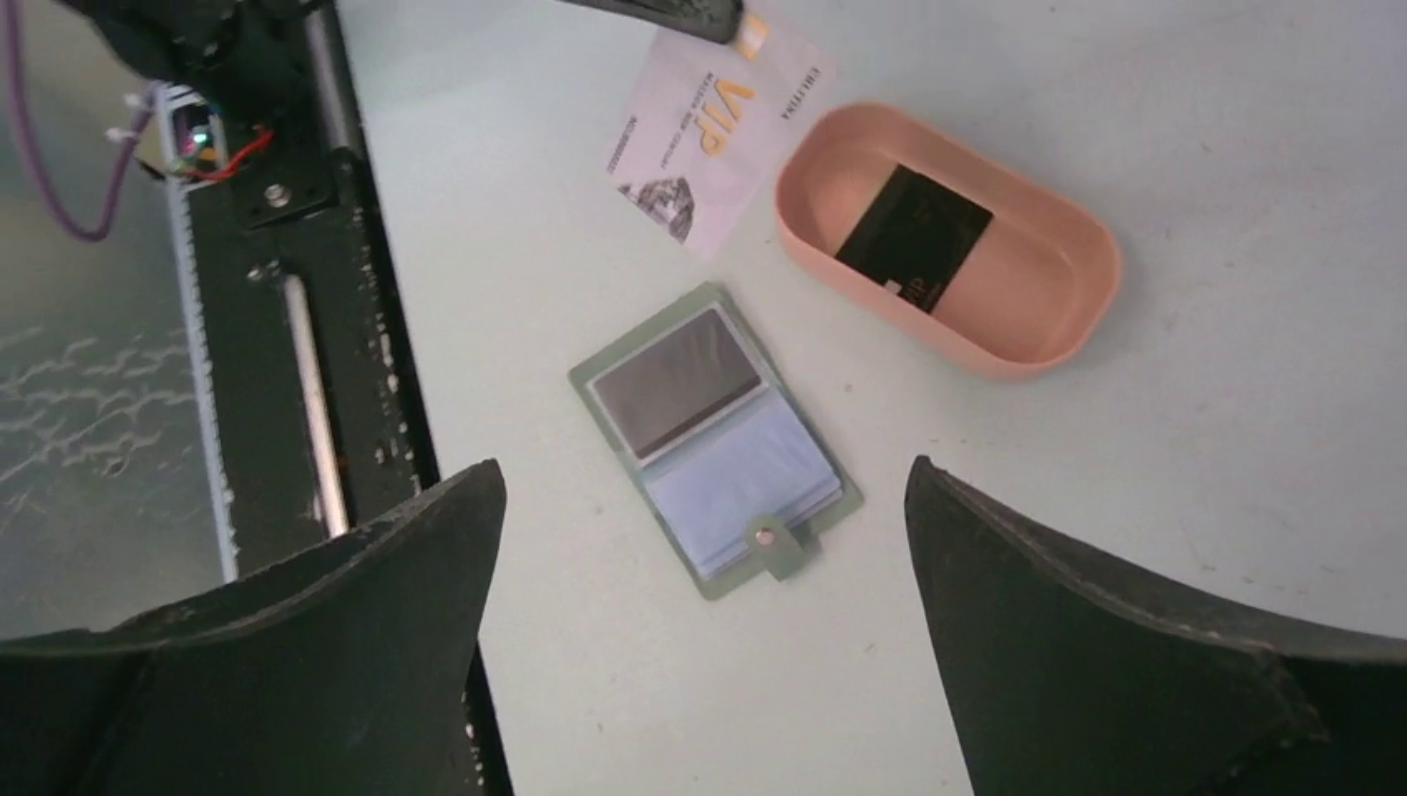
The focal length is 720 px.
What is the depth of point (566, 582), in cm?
41.0
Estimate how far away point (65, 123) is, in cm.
51.4
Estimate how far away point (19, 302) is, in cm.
48.3
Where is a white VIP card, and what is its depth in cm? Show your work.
Location: (725, 103)
Edges: (645, 63), (779, 163)
Span in the image = √((779 − 645)² + (163 − 63)²) = 167 px
True span ≈ 5.4 cm
Depth = focal length × true span / span in the image = 720 × 5.4 / 167 = 23.3 cm
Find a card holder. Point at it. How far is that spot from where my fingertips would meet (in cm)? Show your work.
Where the fingertips would meet: at (701, 479), depth ≈ 14.9 cm
Card holder: at (745, 485), depth ≈ 40.3 cm
Forward = object depth − fingertip depth = 40.3 − 14.9 = 25.4 cm
Right of the fingertips ≈ 2.2 cm
Down from the fingertips ≈ 3.2 cm
Straight-line distance = √(forward² + right² + down²) = √(25.4² + 2.2² + 3.2²) = 25.7 cm
